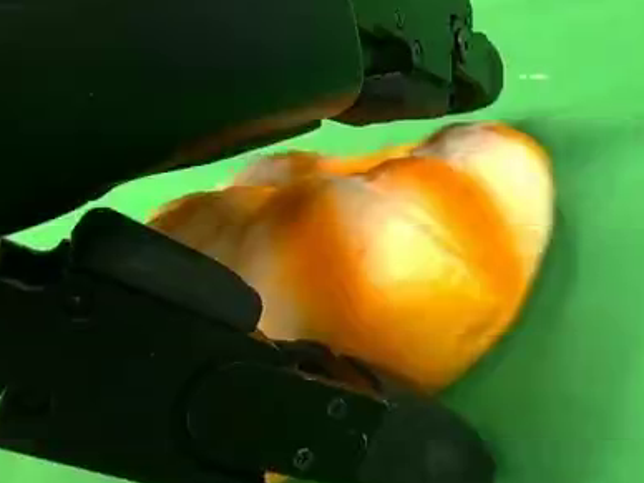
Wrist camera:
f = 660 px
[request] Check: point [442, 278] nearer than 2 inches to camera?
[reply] no
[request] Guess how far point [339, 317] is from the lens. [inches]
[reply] 5 inches
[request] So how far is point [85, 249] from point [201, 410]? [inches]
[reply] 1 inch
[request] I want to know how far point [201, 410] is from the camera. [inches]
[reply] 3 inches
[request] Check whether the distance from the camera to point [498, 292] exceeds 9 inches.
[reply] no
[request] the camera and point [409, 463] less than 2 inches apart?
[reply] no
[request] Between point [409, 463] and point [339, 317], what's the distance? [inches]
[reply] 1 inch
